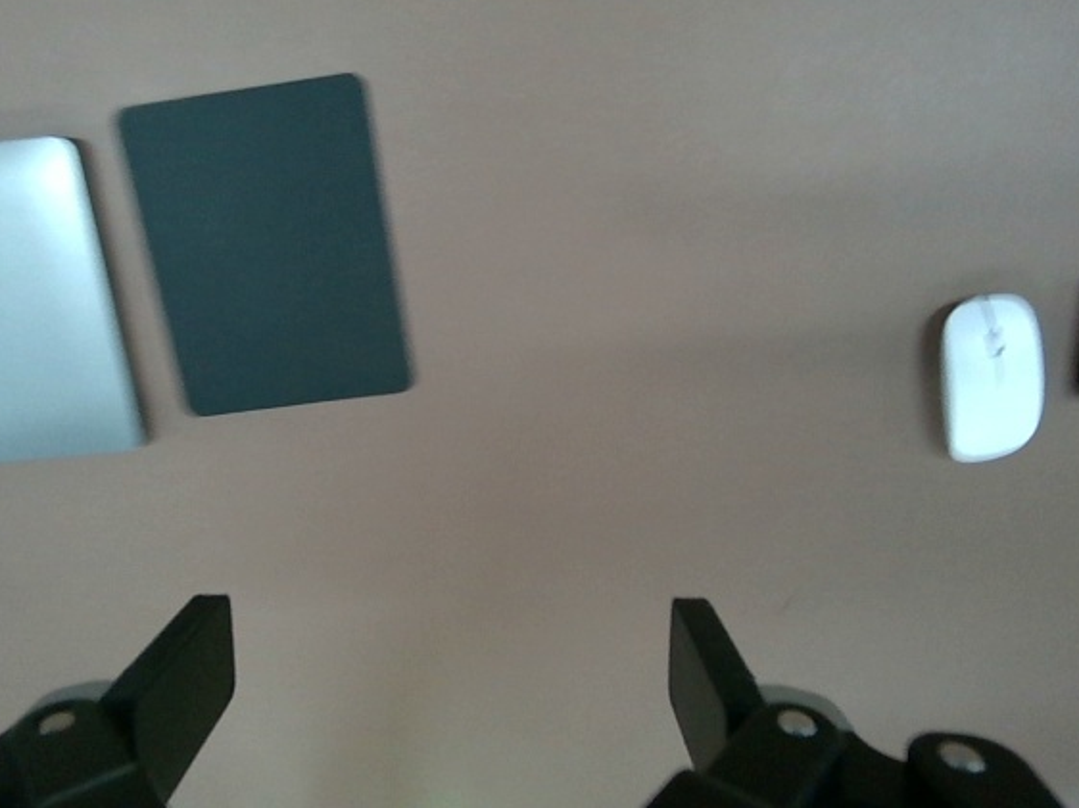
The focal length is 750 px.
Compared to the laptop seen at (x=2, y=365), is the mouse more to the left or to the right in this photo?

Right.

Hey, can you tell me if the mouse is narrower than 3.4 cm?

No.

